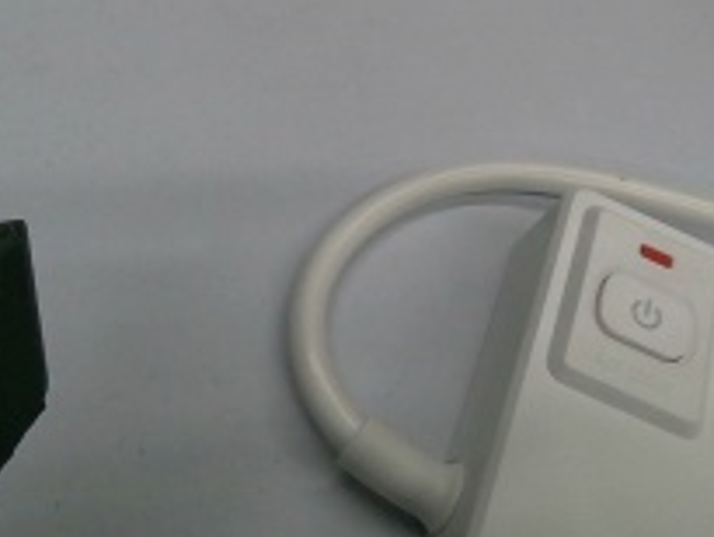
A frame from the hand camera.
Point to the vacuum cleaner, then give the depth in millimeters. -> I can't find the vacuum cleaner in this picture.
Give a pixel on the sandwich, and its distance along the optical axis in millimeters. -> There isn't a sandwich in this view.
What distance separates the spot at (541, 455) from the camera? -> about 125 mm
Is a rounded power button visible? Answer yes or no. -> yes
